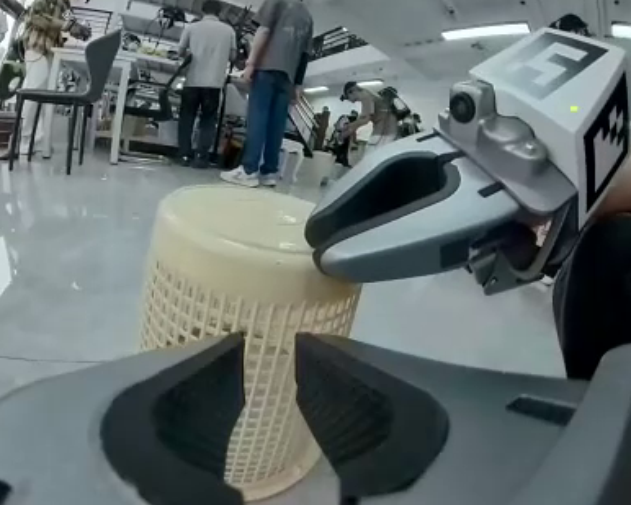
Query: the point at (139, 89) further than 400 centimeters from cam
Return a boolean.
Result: False
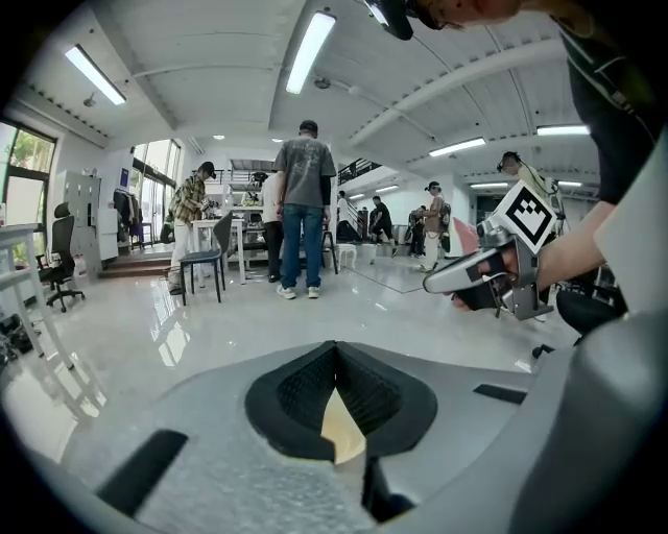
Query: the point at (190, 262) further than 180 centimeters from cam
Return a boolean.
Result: False
